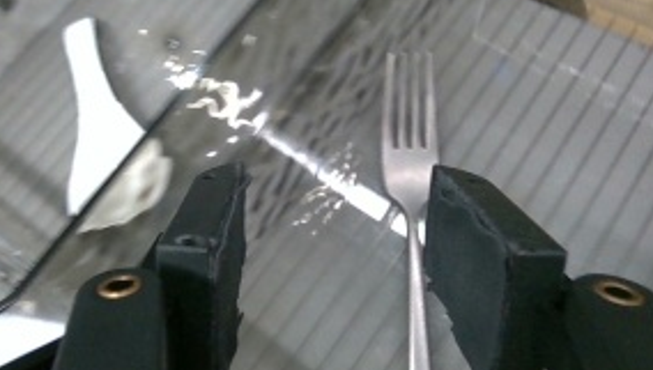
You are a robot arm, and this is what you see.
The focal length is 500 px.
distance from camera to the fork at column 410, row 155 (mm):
215
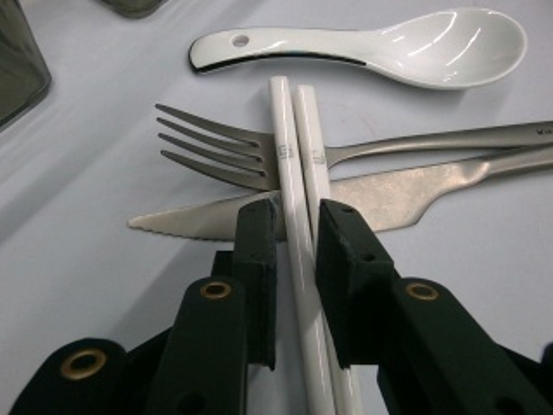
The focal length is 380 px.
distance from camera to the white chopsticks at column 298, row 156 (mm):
120
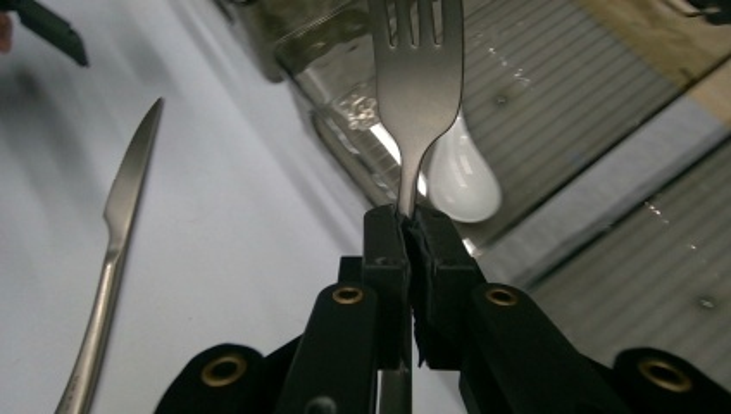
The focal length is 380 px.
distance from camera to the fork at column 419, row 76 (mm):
94
